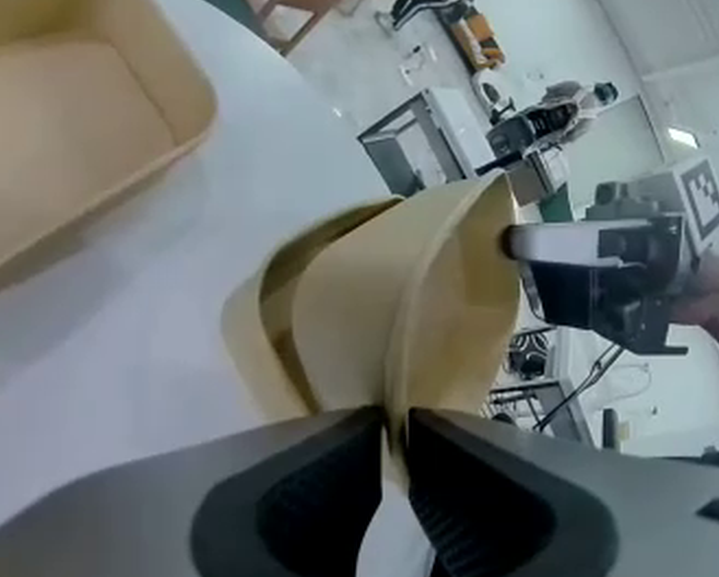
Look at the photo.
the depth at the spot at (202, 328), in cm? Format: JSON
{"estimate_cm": 14.9}
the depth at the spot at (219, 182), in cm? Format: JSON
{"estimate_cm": 17.6}
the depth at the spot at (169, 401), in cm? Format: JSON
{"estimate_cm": 13.0}
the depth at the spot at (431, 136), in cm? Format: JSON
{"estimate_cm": 103.7}
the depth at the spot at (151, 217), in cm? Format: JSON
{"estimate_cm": 14.3}
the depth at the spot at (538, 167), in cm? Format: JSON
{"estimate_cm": 279.4}
